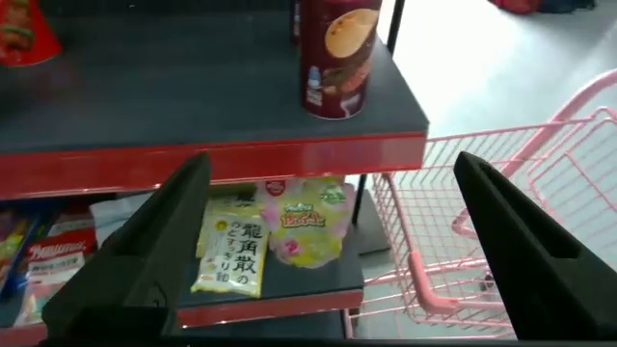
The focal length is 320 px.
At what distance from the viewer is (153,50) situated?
404mm

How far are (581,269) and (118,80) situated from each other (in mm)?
413

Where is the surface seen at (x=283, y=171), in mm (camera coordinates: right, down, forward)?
(-21, -3, 304)

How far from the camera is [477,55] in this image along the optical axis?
2.359 m

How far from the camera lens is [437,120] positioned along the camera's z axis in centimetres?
187.6

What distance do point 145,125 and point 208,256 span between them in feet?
1.319

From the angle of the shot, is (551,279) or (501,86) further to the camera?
(501,86)

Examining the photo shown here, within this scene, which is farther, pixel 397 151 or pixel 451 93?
pixel 451 93

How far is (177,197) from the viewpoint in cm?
9.4

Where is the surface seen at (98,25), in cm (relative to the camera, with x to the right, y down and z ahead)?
(-30.0, -21.7, 45.5)

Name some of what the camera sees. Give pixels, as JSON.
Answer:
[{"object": "pink wire cart", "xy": [436, 301]}]

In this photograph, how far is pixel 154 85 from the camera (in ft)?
1.134

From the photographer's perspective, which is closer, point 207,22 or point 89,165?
point 89,165

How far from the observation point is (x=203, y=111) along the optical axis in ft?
1.029

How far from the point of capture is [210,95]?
33.1cm

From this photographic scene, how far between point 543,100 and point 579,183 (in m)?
0.819

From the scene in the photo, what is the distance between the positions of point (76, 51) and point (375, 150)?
0.394m

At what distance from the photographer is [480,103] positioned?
200.3 cm
